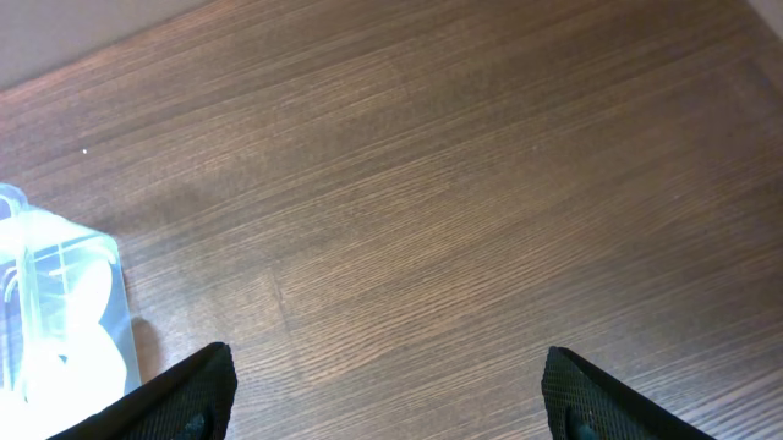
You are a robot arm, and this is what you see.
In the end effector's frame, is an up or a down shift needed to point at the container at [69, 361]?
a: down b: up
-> a: down
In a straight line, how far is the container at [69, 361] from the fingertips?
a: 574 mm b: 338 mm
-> b: 338 mm
